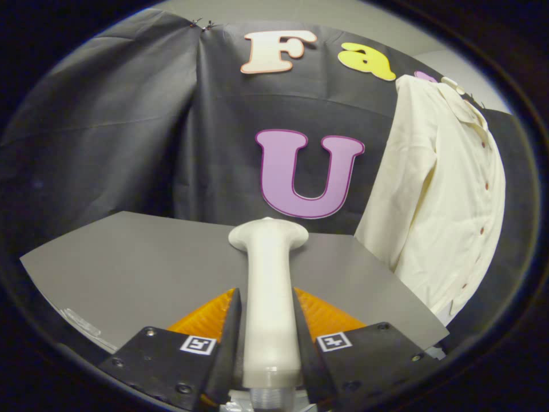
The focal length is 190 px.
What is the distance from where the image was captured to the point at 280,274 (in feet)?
0.48

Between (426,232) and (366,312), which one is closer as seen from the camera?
(366,312)

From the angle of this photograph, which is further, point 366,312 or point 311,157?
point 311,157

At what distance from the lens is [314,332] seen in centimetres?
7.5

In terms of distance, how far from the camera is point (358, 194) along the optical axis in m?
0.56

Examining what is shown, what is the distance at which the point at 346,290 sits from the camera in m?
0.17

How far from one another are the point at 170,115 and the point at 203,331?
1.789 feet

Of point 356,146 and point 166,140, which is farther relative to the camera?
point 356,146

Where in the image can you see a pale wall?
[309, 11]

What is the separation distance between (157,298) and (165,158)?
436 mm

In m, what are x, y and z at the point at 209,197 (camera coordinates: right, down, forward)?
(-0.204, -0.031, 0.567)

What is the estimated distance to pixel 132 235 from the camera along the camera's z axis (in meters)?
0.23

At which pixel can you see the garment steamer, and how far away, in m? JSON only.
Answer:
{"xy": [269, 286], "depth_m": 0.132}

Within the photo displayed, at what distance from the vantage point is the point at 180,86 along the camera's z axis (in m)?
0.39

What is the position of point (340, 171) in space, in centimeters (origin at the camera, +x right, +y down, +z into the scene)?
(19.3, -11.7, 51.7)

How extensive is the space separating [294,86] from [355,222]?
21.59 inches

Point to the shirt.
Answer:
[440,195]

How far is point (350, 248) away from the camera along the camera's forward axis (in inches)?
10.66

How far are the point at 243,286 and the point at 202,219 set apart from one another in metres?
0.43

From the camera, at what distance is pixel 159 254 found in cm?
19.5
